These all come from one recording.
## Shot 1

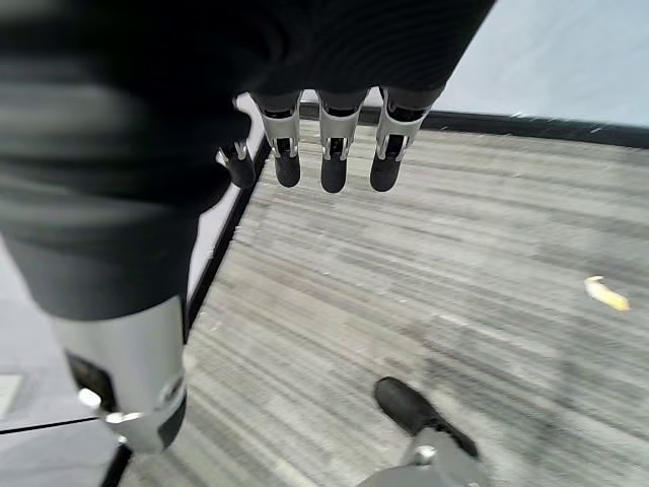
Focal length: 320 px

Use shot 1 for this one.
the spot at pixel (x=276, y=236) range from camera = 800mm.
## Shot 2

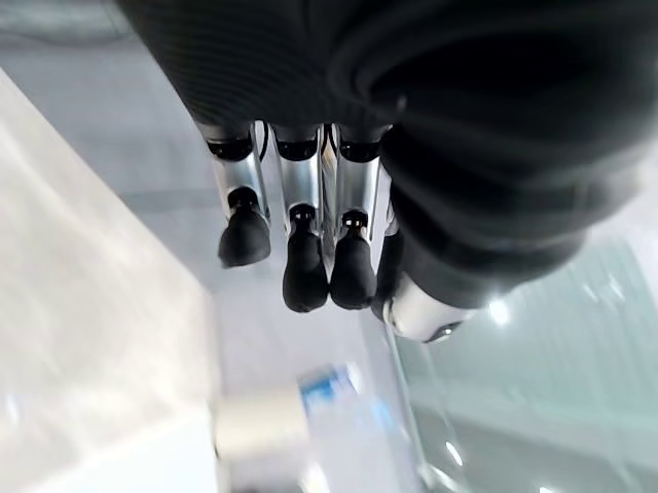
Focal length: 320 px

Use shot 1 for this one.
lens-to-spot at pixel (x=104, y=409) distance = 80mm.
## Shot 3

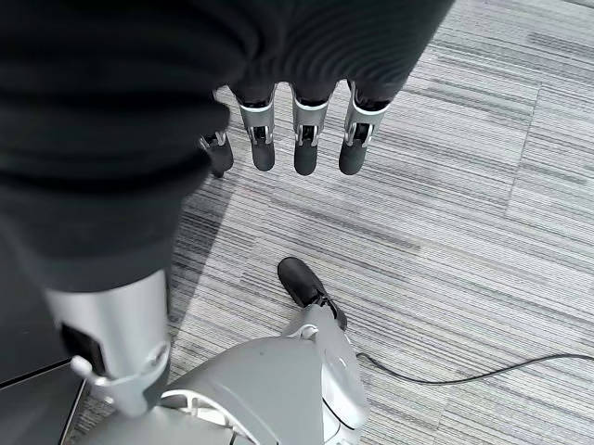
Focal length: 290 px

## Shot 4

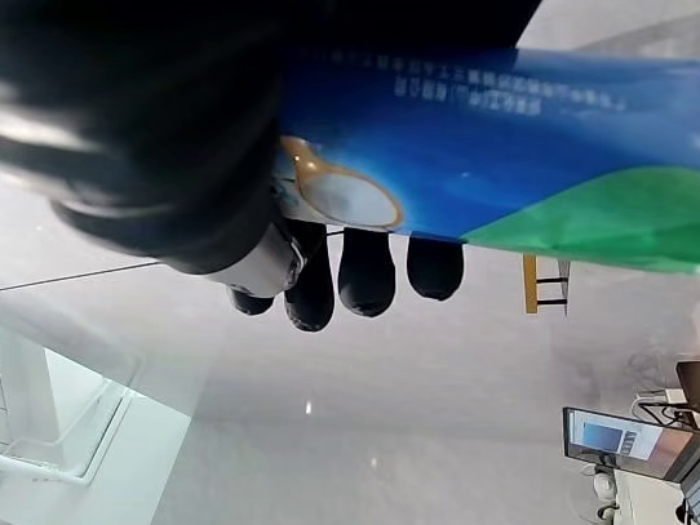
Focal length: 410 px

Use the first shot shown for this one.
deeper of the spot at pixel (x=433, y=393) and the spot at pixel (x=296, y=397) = The spot at pixel (x=296, y=397).
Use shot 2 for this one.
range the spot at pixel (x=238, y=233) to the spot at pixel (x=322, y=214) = 38mm.
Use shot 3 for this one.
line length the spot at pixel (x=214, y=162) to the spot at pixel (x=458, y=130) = 591mm.
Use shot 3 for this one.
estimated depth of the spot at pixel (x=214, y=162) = 159mm.
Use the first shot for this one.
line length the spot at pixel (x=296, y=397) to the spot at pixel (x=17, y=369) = 476mm.
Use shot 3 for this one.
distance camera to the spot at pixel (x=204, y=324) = 588mm.
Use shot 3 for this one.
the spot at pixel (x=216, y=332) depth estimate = 583mm.
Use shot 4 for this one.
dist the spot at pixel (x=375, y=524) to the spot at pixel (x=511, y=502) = 482mm.
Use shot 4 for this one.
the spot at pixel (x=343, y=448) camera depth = 1637mm.
